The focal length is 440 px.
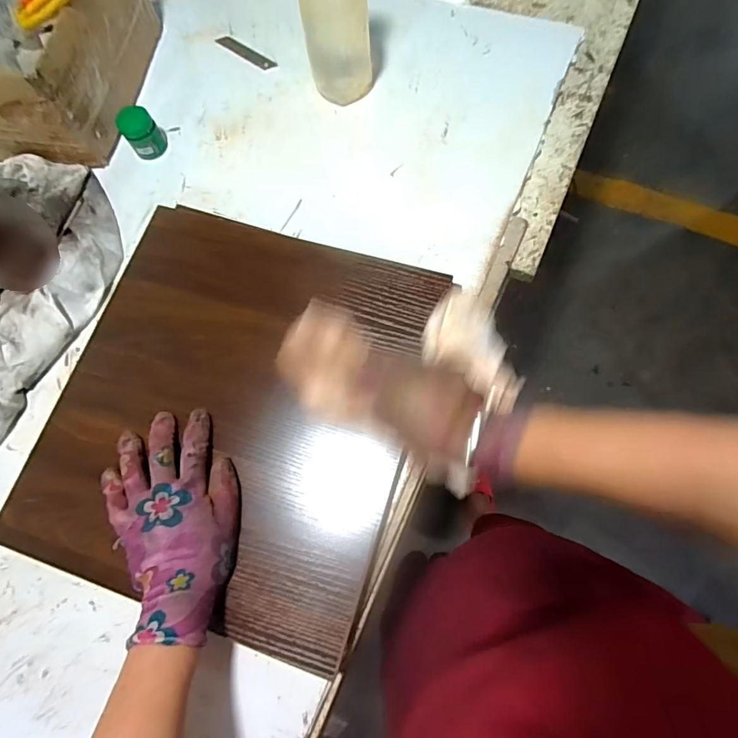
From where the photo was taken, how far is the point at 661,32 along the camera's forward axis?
5.622ft

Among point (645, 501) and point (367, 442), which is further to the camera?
point (367, 442)

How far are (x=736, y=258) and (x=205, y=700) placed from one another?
70.06 inches

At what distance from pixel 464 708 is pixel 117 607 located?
0.352 metres

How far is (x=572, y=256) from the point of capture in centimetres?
145.2

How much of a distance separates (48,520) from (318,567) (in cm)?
25.7

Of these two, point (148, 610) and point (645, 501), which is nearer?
point (645, 501)

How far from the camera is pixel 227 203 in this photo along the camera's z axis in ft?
1.745

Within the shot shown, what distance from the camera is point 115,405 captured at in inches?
17.10

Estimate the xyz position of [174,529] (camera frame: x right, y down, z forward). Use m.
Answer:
(-0.162, 0.133, 0.366)

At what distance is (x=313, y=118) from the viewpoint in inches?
22.19

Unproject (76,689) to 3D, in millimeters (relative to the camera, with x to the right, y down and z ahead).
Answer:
(-265, 290, 400)

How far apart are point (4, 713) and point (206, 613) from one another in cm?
24.0

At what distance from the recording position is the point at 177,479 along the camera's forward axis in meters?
0.393

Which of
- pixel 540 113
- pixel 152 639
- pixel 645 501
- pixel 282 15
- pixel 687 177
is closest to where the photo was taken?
pixel 645 501

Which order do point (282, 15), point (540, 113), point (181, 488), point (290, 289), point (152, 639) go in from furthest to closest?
point (282, 15)
point (540, 113)
point (290, 289)
point (181, 488)
point (152, 639)

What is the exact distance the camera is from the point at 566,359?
141.0 cm

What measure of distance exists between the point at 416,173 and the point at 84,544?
0.518m

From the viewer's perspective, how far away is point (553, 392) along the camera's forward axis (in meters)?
1.366

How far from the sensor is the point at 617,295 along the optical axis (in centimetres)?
140.2

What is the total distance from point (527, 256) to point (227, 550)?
16.83 inches

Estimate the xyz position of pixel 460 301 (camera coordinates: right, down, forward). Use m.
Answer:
(0.094, -0.069, 0.452)
